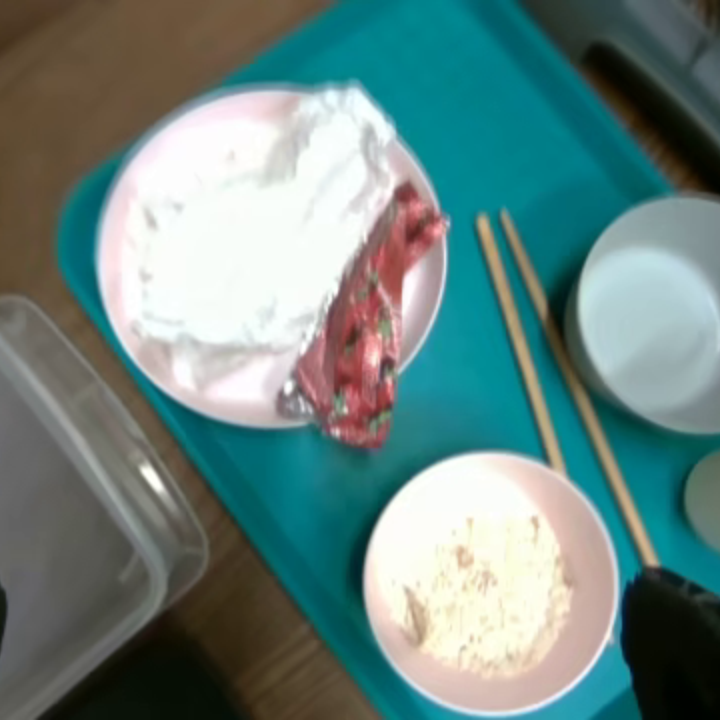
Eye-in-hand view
[INFO] distance, fingertips to the red wrapper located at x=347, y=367 (mm): 224
